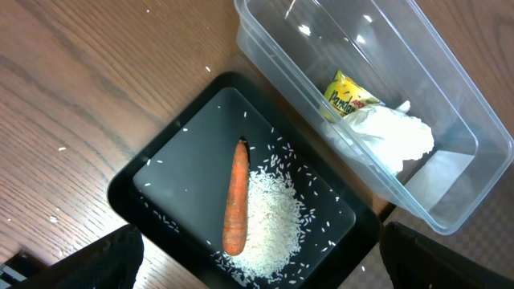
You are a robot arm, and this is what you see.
1. State whether the black tray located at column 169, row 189 appears left or right of the gripper.
left
2. Project the fingertip-to-black tray vector onto the approach axis: how long is it? I need it in centimetres.
about 17 centimeters
